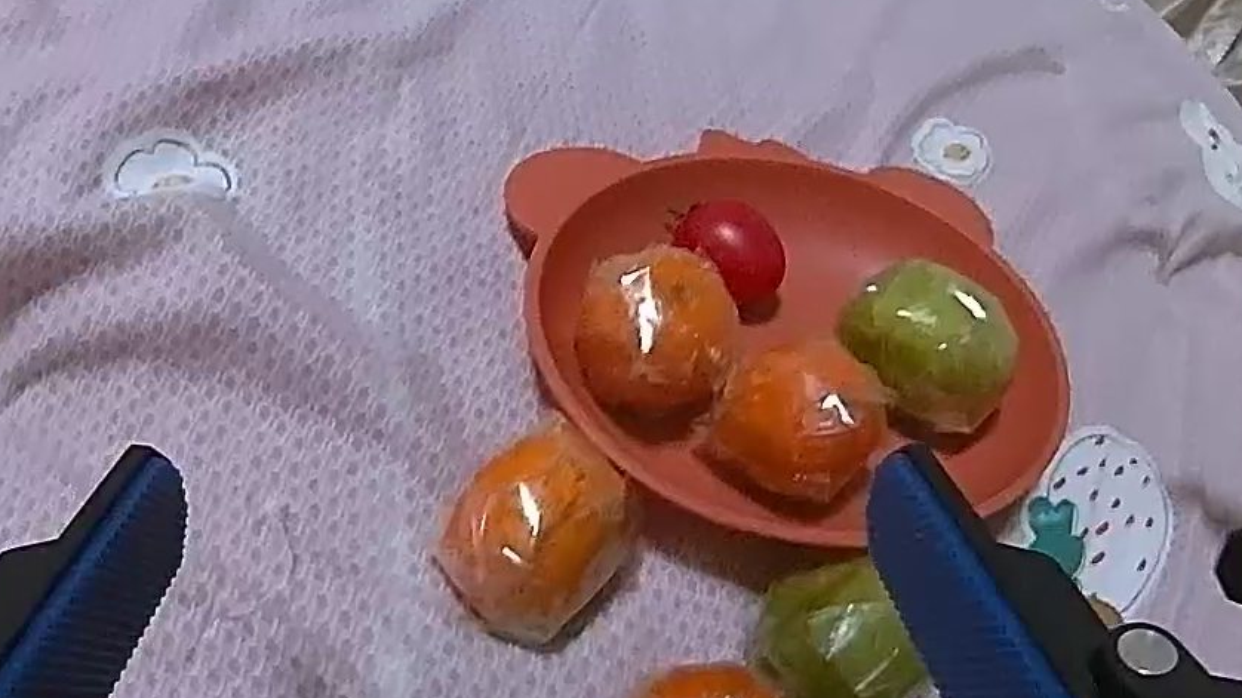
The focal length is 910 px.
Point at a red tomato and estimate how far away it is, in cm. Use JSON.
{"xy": [731, 231], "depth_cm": 25.1}
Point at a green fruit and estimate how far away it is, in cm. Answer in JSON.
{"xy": [921, 325], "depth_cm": 21.7}
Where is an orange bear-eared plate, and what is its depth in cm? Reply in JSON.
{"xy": [575, 205], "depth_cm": 24.9}
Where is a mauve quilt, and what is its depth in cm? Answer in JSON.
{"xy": [64, 64], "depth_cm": 23.4}
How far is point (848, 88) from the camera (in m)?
0.32
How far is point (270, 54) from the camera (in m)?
0.26
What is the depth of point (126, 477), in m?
0.10
